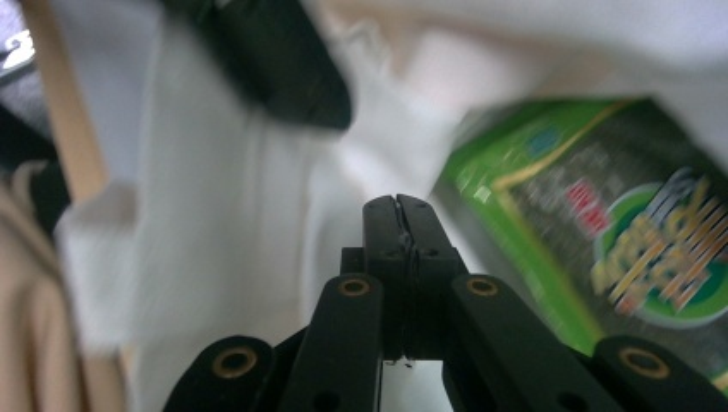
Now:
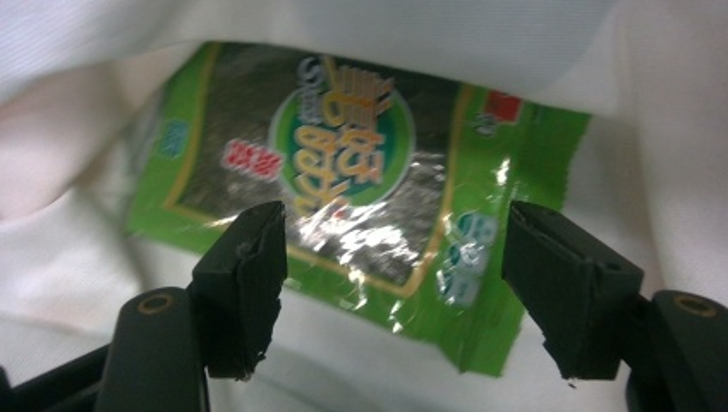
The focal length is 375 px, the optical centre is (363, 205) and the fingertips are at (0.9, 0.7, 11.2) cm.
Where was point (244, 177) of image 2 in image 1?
[569, 215]
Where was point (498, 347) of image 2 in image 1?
out of view
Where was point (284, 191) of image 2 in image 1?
[593, 251]
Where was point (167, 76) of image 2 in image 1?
[573, 97]
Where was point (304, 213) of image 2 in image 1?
[598, 281]
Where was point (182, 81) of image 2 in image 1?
[579, 108]
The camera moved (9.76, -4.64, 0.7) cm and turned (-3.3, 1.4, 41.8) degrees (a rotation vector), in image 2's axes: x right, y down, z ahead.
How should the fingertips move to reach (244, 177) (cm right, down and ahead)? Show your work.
In image 1: (569, 215)
Lens distortion: small
Corrected for the turn = (569, 215) rotated by (3.3, -1.4, -41.8) degrees = (507, 59)
Shift in x = 507 - 244 = 263 px
Pixels from centre = 507 - 363 = 144 px
Depth = (focal length * move right - pixels from centre * move ahead) / shift = (375 * 9.76 - 144 * 0.7) / 263 = (3660 - 100.8) / 263 = 3559.2 / 263 = 13.5 cm
Right of the camera = (x - centre x) * depth / focal length = (244 - 363) * 13.5 / 375 = -4.3 cm
Down from the camera = (y - centre y) * depth / focal length = (177 - 205) * 13.5 / 375 = -1.0 cm
Offset = (right, down, depth) - fingertips = (-4.3, -1.0, 13.5) - (0.9, 0.7, 11.2) = (-5.2, -1.7, 2.3) cm
If I closed now, would that point be between the fingertips? no
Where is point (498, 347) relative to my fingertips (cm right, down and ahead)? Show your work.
In image 1: out of view, so can't triangulate
Depth: about 12.5 cm
Right of the camera = (x - centre x) * depth / focal length = (498 - 363) * 12.5 / 375 = 4.5 cm
Down from the camera = (y - centre y) * depth / focal length = (347 - 205) * 12.5 / 375 = 4.7 cm
Offset = (right, down, depth) - fingertips = (4.5, 4.7, 12.5) - (0.9, 0.7, 11.2) = (3.6, 4.0, 1.3) cm
If I closed now, would that point be between the fingertips? no
